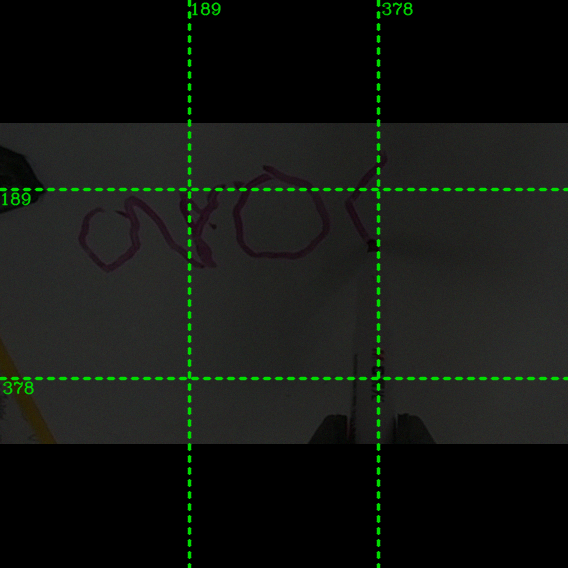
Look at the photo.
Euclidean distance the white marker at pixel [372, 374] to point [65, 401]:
0.139m
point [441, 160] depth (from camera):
0.165m
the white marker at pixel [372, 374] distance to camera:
0.145m
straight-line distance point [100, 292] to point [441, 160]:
0.109m
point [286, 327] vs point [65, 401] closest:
point [286, 327]
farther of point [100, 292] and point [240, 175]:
point [100, 292]
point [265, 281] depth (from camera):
0.198m
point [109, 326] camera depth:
0.217m
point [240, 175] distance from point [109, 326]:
0.072m
